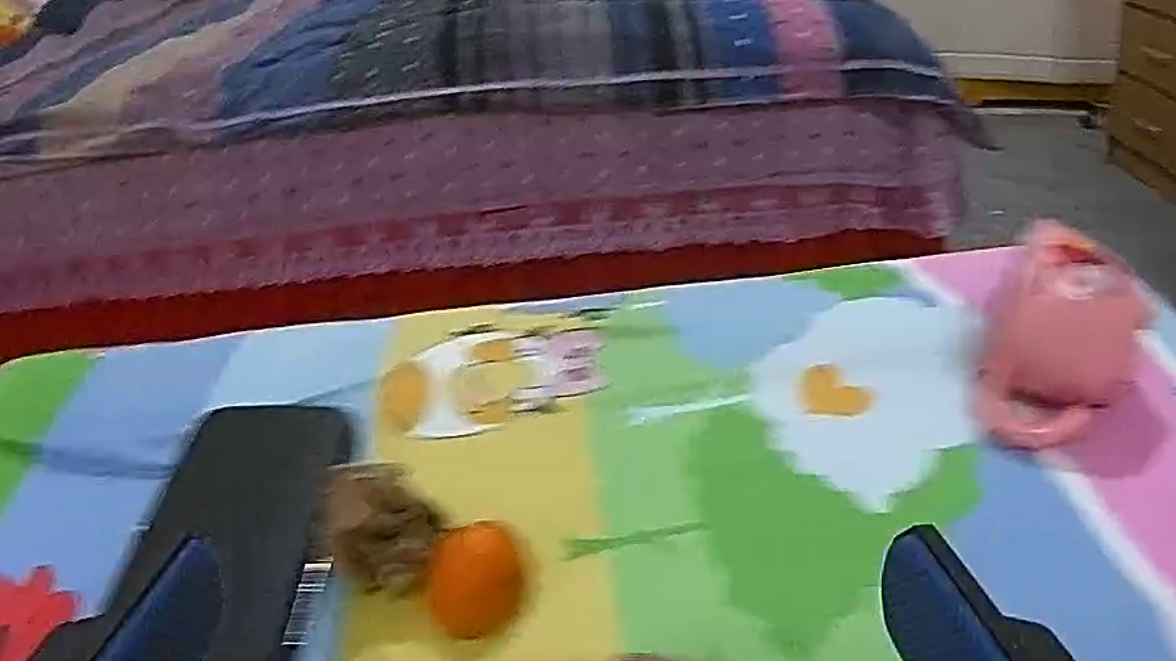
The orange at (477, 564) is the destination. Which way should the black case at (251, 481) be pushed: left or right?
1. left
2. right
2.
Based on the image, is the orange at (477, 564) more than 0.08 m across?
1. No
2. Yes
1.
